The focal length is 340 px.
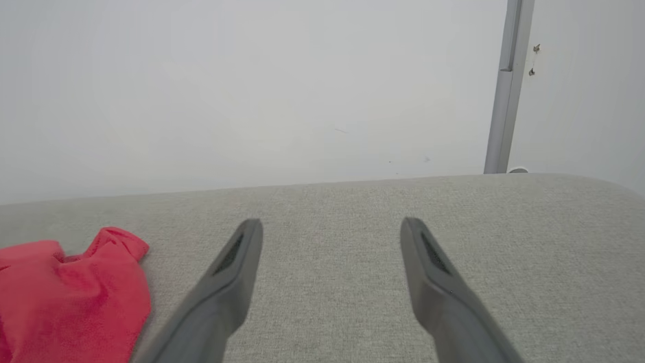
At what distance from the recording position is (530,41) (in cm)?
56.4

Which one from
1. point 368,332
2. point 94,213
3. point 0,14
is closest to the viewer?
point 368,332

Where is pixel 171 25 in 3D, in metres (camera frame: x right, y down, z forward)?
(-0.231, -0.238, 0.510)

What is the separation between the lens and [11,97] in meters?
0.56

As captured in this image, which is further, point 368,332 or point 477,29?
point 477,29

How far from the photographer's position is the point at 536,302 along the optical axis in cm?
24.7

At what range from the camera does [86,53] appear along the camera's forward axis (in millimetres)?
527

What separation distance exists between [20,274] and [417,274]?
0.888 ft

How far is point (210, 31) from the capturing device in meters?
0.51

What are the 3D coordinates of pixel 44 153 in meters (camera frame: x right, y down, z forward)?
(-0.503, -0.051, 0.607)

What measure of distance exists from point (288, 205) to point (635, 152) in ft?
2.34

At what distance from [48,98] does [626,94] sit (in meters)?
1.02

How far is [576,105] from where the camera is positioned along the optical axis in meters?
0.61

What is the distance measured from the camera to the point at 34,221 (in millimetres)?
424

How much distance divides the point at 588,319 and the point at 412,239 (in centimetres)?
22.1

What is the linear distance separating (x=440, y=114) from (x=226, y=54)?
0.36m

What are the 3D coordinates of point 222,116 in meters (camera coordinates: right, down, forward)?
(-0.169, -0.109, 0.577)

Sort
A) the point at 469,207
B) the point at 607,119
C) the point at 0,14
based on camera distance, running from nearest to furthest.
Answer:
the point at 469,207
the point at 0,14
the point at 607,119

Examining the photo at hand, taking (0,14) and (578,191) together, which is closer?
(578,191)

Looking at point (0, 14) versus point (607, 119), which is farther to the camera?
point (607, 119)

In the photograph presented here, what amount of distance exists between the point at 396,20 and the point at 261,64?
22.0 cm

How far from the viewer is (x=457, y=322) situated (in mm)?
72

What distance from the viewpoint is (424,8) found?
0.50 metres
